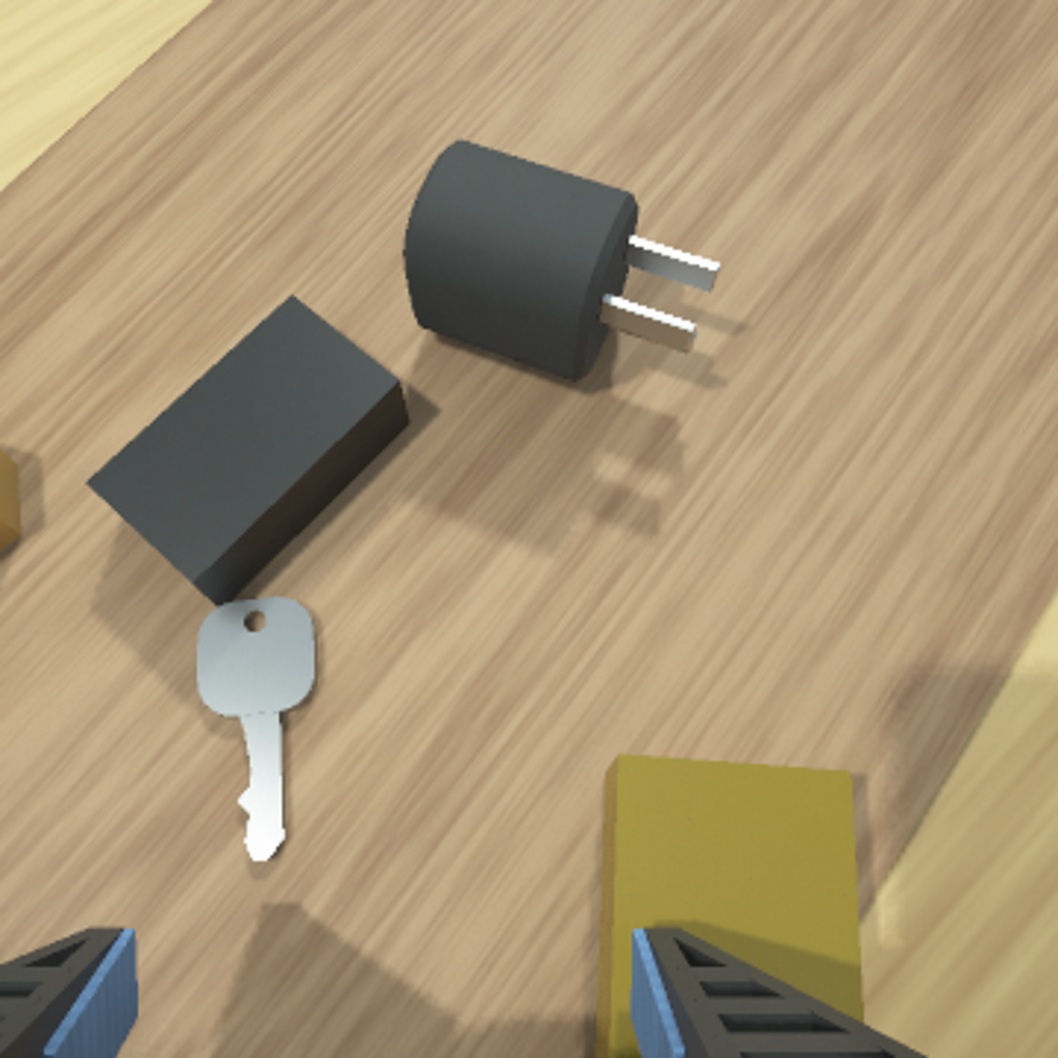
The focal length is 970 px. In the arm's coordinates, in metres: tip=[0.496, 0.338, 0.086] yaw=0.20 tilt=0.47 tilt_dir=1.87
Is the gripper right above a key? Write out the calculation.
Key: at (260, 697)
Where the gripper would land: (411, 956)
Gap right in the image ≈ -0.027 m
Gap up in the image ≈ 0.040 m
Image right, in the arm's axes = (cos(yaw), sin(yaw)) = (cos(0.20), sin(0.20)) = (0.980, 0.199)
Image up, in the arm's axes = (-sin(yaw), cos(yaw)) = (-0.199, 0.980)
Move = gap right * image right + gap up * image up = -0.027 * (0.980, 0.199) + 0.040 * (-0.199, 0.980) = (-0.034, 0.034) m
New position = tip + move = (0.496, 0.338) + (-0.034, 0.034) = (0.462, 0.372) m
Length of the move = sqrt((-0.034)^2 + 0.034^2) = 0.048 m
Lined up (within 0.02 m)? 0.048 >= 0.02, so no
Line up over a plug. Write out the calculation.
Plug: at (536, 263)
Where the gripper would land: (411, 956)
Gap right in the image ≈ 0.021 m
Gap up in the image ≈ 0.105 m
Image right, in the arm's axes = (cos(yaw), sin(yaw)) = (cos(0.20), sin(0.20)) = (0.980, 0.199)
Image up, in the arm's axes = (-sin(yaw), cos(yaw)) = (-0.199, 0.980)
Move = gap right * image right + gap up * image up = 0.021 * (0.980, 0.199) + 0.105 * (-0.199, 0.980) = (0.000, 0.107) m
New position = tip + move = (0.496, 0.338) + (0.000, 0.107) = (0.496, 0.445) m
Length of the move = sqrt(0.000^2 + 0.107^2) = 0.107 m
Lined up before moving (within 0.02 m)? 0.107 >= 0.02, so no
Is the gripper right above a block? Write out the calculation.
Block: at (730, 877)
Where the gripper would land: (411, 956)
Gap right in the image ≈ 0.046 m
Gap up in the image ≈ 0.011 m
Image right, in the arm's axes = (cos(yaw), sin(yaw)) = (cos(0.20), sin(0.20)) = (0.980, 0.199)
Image up, in the arm's axes = (-sin(yaw), cos(yaw)) = (-0.199, 0.980)
Move = gap right * image right + gap up * image up = 0.046 * (0.980, 0.199) + 0.011 * (-0.199, 0.980) = (0.043, 0.020) m
New position = tip + move = (0.496, 0.338) + (0.043, 0.020) = (0.539, 0.358) m
Length of the move = sqrt(0.043^2 + 0.020^2) = 0.047 m
Lined up (within 0.02 m)? 0.047 >= 0.02, so no
